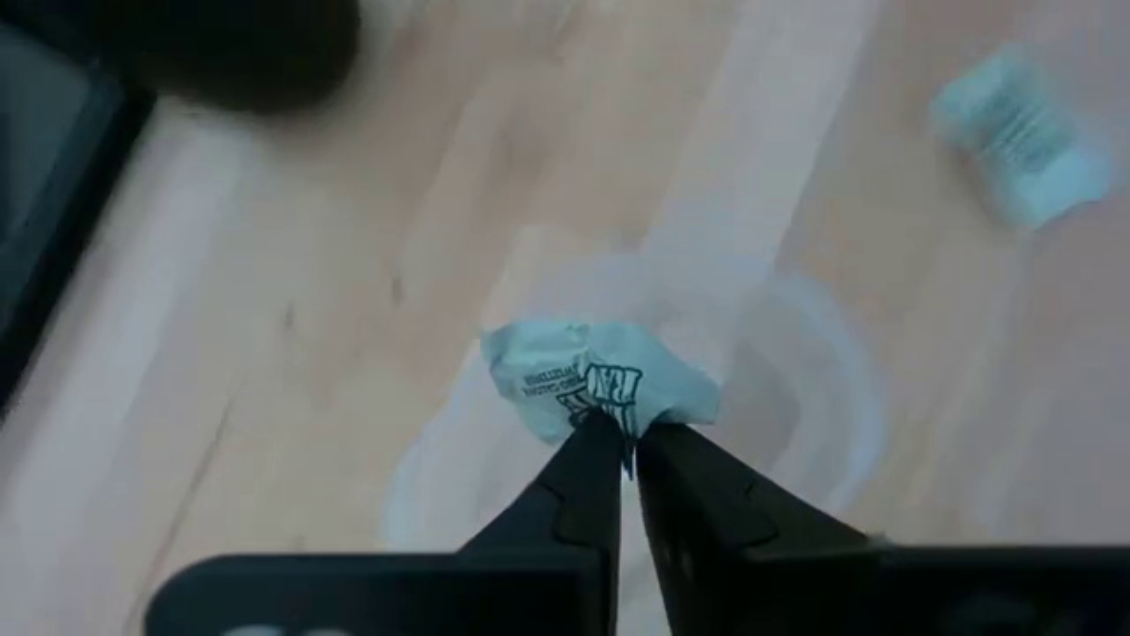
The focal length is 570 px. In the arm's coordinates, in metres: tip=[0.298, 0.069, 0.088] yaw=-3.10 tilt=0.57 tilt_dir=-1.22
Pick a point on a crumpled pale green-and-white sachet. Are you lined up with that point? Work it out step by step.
Crumpled pale green-and-white sachet: pixel (592, 382)
Spot straight below the gripper: (651, 428)
Offset right in the picture ≈ -0.004 m
Offset up in the picture ≈ 0.007 m
Picture right, in the arm's axes = (cos(yaw), sin(yaw)) = (cos(-3.10), sin(-3.10)) = (-0.999, -0.042)
Picture up, in the arm's axes = (-sin(yaw), cos(yaw)) = (0.042, -0.999)
Move = offset right × picture right + offset up × picture up = -0.004 × (-0.999, -0.042) + 0.007 × (0.042, -0.999) = (0.004, -0.007) m
New position = tip + move = (0.298, 0.069) + (0.004, -0.007) = (0.302, 0.062) m
Length of the move = √(0.004² + (-0.007)²) = 0.008 m
Lined up (within 0.02 m)? 0.008 < 0.02, so yes
